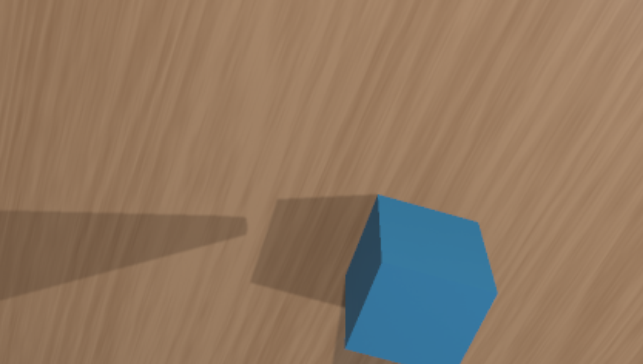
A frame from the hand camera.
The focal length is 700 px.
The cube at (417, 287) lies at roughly 16.8 centimetres from the camera.
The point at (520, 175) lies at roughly 18.3 centimetres from the camera.
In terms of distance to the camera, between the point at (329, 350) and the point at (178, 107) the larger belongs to the point at (329, 350).
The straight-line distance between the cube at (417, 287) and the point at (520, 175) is 4.2 centimetres.
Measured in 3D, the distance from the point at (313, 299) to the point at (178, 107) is 7.0 centimetres.
